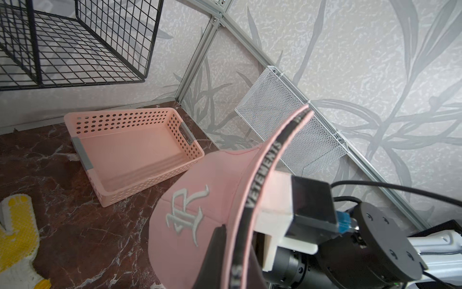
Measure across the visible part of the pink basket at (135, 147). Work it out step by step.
Actual span ≈ 30.5 cm
Edge pixels: (81, 162), (180, 117)
Span in pixels = √((180 - 81)² + (162 - 117)²) = 109 px
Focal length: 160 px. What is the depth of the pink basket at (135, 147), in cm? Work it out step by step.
Distance = focal length × actual span / span in pixels = 160 × 30.5 / 109 = 44.8 cm
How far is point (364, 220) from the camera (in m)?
0.136
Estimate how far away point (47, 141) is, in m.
0.381
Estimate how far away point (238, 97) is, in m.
0.701
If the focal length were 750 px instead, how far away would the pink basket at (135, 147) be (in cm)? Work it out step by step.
Distance = focal length × actual span / span in pixels = 750 × 30.5 / 109 = 209.9 cm
